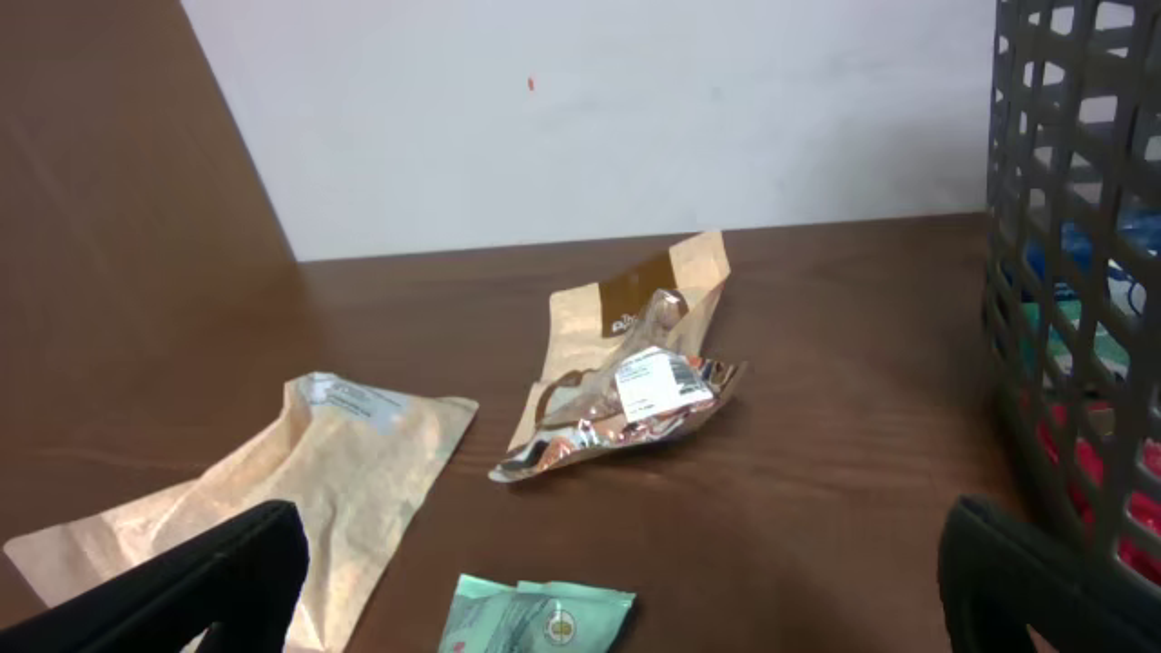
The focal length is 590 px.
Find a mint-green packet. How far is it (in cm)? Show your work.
Pixel: (534, 617)
Endpoints: (450, 614), (626, 614)
Span in pixels = 626 - 450 = 176 px
Physical span ≈ 7.6 cm
Distance = focal length * physical span / span in pixels = 590 * 7.6 / 176 = 25.5 cm
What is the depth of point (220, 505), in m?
0.307
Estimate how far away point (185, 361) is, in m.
0.568
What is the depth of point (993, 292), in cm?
31.5
